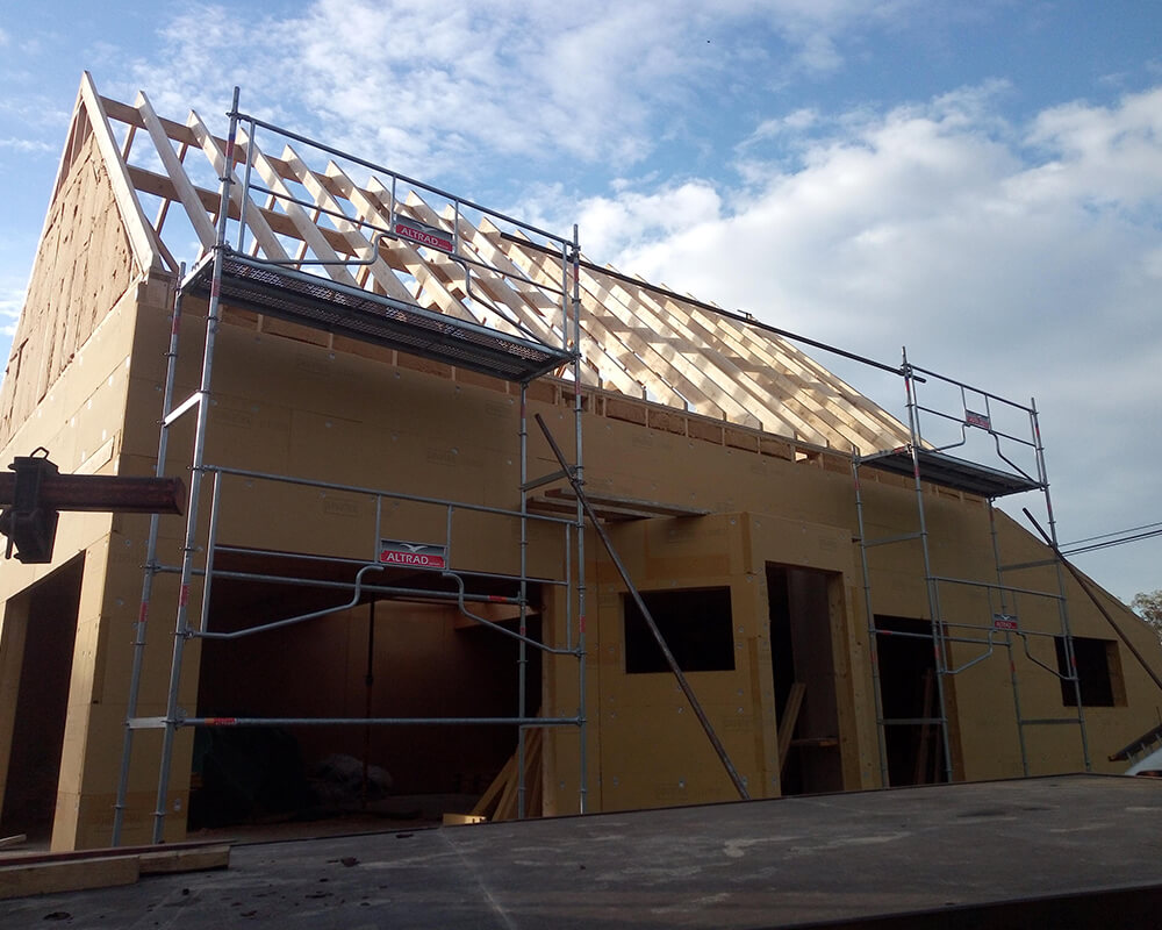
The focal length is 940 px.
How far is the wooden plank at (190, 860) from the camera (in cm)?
374.8
